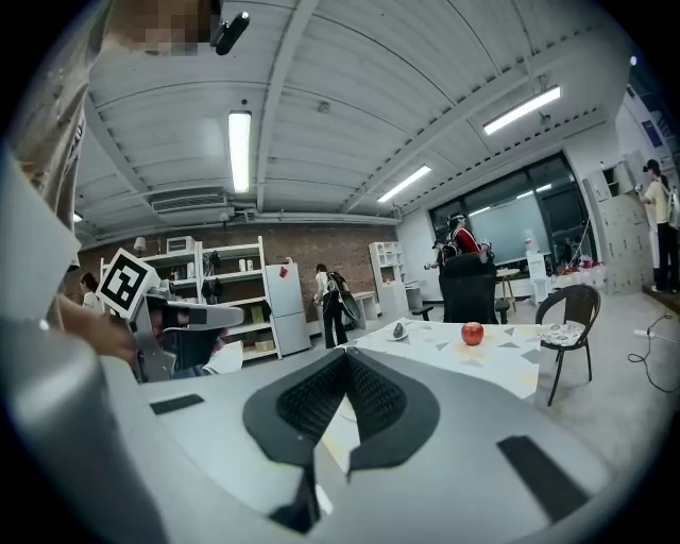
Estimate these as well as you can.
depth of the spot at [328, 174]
about 2.6 m
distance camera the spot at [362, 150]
about 2.1 m
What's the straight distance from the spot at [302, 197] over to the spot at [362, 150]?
about 1.5 m
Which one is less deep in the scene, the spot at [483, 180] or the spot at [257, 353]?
the spot at [257, 353]
